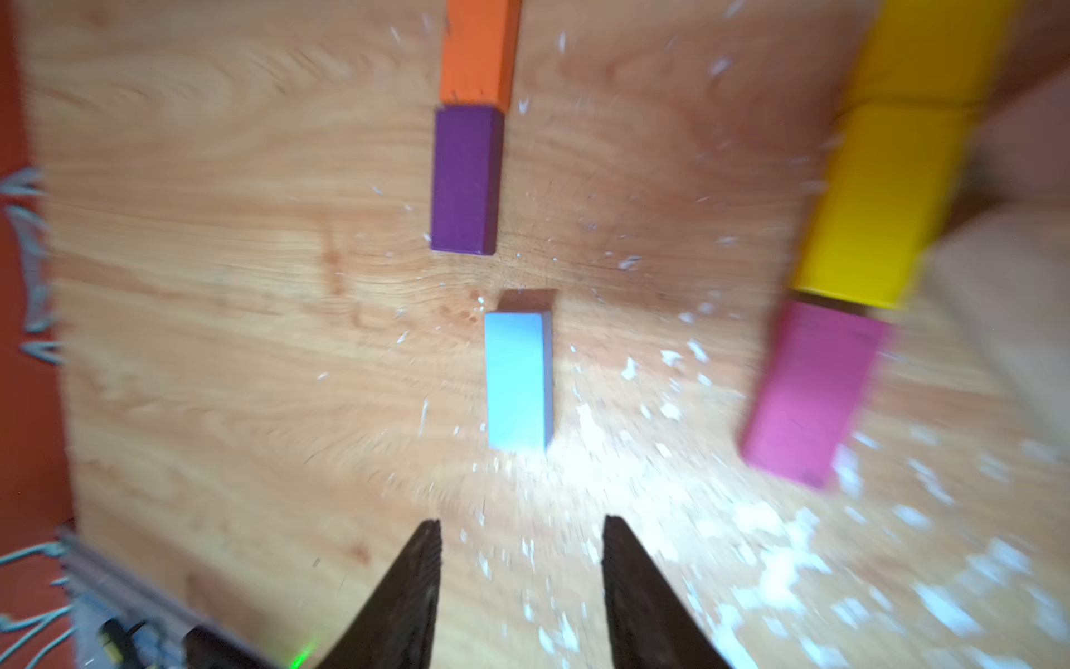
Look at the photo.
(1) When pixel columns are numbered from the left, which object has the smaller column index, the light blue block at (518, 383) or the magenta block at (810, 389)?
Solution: The light blue block.
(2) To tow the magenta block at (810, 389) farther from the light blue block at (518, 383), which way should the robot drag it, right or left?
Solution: Right.
